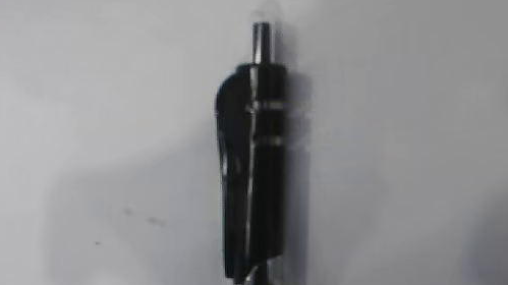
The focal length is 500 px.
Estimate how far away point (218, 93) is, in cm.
11.0
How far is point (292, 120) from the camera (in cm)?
11.7
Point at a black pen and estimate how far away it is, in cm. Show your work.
Pixel: (249, 105)
Edge pixels: (224, 249), (282, 250)
Size in pixels = √((282 − 224)² + (250 − 249)²) = 58 px
Actual size ≈ 1.3 cm
Depth = focal length × actual size / size in pixels = 500 × 1.3 / 58 = 11.2 cm
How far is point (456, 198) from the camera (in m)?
0.117
